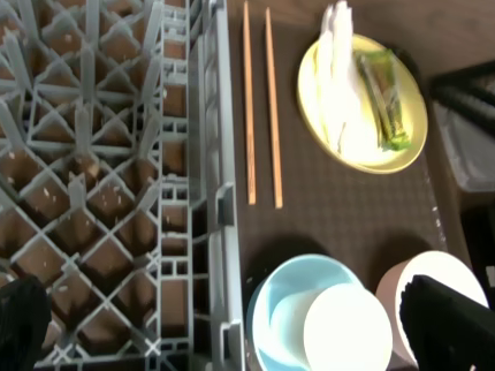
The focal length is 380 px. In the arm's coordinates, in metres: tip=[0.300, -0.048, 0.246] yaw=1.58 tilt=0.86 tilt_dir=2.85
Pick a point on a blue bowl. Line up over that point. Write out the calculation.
Blue bowl: at (275, 290)
Spot straight below the gripper: (122, 300)
Gap right in the picture ~ 0.126 m
Gap up in the picture ~ 0.009 m
Picture right, in the arm's axes = (cos(yaw), sin(yaw)) = (cos(1.58), sin(1.58)) = (-0.009, 1.000)
Picture up, in the arm's axes = (-sin(yaw), cos(yaw)) = (-1.000, -0.009)
Move = gap right * picture right + gap up * picture up = 0.126 * (-0.009, 1.000) + 0.009 * (-1.000, -0.009) = (-0.010, 0.126) m
Goal = tip + move = (0.300, -0.048) + (-0.010, 0.126) = (0.290, 0.078) m
Length of the move = sqrt((-0.010)**2 + 0.126**2) = 0.126 m
Lined up to begin with (within 0.02 m)? 0.126 >= 0.02, so no
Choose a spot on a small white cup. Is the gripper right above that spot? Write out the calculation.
Small white cup: at (345, 327)
Spot straight below the gripper: (122, 300)
Gap right in the picture ~ 0.161 m
Gap up in the picture ~ -0.019 m
Picture right, in the arm's axes = (cos(yaw), sin(yaw)) = (cos(1.58), sin(1.58)) = (-0.009, 1.000)
Picture up, in the arm's axes = (-sin(yaw), cos(yaw)) = (-1.000, -0.009)
Move = gap right * picture right + gap up * picture up = 0.161 * (-0.009, 1.000) + (-0.019) * (-1.000, -0.009) = (0.018, 0.161) m
Goal = tip + move = (0.300, -0.048) + (0.018, 0.161) = (0.318, 0.113) m
Length of the move = sqrt(0.018**2 + 0.161**2) = 0.162 m
Lined up (within 0.02 m)? 0.162 >= 0.02, so no
